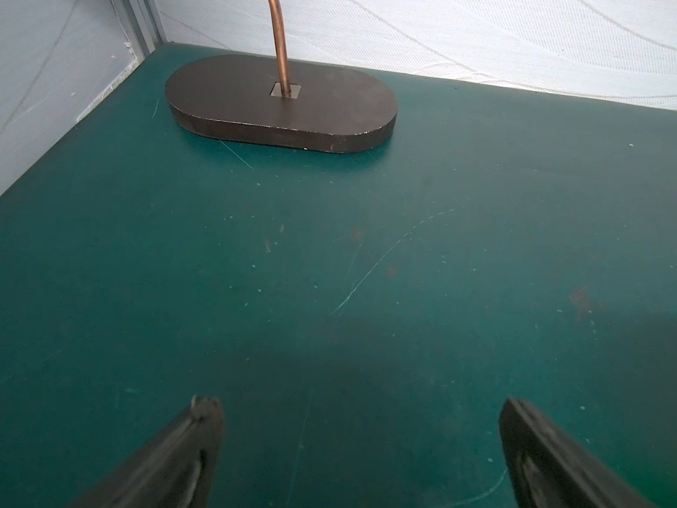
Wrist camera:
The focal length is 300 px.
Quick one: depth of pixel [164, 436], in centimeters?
Around 8 cm.
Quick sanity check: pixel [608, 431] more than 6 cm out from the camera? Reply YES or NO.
YES
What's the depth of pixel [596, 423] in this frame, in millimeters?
148 mm.
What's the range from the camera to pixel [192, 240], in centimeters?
Its depth is about 21 cm.
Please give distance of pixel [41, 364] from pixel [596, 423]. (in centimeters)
About 29 cm, straight-line.
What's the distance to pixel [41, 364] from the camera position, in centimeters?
I'd estimate 16 cm.
